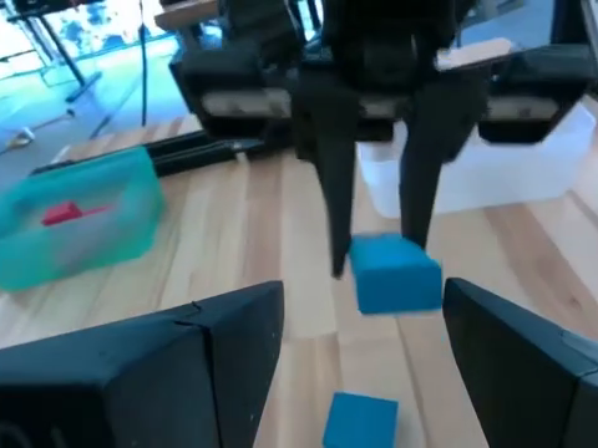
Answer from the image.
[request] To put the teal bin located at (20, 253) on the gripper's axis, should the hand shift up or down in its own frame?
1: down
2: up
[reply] 1
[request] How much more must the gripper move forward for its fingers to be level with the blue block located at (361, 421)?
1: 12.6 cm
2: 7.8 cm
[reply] 2
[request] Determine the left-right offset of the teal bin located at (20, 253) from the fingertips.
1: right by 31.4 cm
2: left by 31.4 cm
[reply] 2
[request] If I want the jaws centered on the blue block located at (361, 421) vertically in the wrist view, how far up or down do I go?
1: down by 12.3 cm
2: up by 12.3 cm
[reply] 1
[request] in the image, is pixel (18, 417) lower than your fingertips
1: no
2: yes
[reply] 2
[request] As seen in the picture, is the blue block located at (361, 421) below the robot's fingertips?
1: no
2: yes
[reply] 2
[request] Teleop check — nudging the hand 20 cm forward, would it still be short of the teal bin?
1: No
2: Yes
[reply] 2
